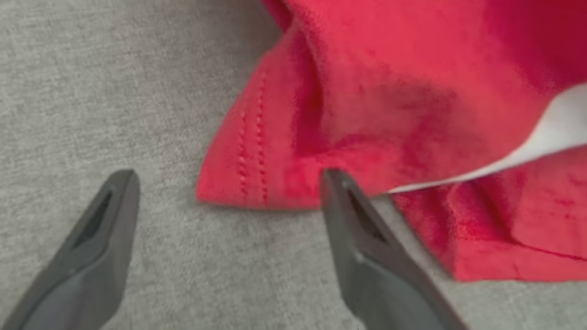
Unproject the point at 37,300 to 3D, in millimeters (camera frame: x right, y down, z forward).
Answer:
(-39, 21, 66)

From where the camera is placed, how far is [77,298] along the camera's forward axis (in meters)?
0.069

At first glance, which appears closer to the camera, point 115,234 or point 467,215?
point 115,234

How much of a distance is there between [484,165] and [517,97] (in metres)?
0.019

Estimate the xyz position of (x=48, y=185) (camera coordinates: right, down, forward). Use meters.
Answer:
(-0.062, 0.005, 0.109)

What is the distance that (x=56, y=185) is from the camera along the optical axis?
11.0 cm

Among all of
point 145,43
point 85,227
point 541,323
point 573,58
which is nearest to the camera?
point 85,227

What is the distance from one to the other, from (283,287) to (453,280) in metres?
0.054

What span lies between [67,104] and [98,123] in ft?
0.034

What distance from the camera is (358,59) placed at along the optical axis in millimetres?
98

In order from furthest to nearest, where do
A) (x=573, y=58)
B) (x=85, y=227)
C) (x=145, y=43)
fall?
(x=145, y=43) > (x=573, y=58) > (x=85, y=227)

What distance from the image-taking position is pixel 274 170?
0.116m

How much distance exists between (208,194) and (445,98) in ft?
0.201

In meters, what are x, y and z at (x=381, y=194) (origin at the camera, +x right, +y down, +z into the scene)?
(0.026, 0.008, 0.138)

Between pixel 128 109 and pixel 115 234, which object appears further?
pixel 128 109

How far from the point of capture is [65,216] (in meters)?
0.108

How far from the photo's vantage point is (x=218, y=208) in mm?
124

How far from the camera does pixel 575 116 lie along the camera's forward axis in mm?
121

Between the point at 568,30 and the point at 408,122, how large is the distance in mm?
40

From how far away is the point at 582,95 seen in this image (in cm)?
11.5

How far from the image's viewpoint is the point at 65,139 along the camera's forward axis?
115mm

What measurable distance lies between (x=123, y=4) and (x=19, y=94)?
1.74 inches
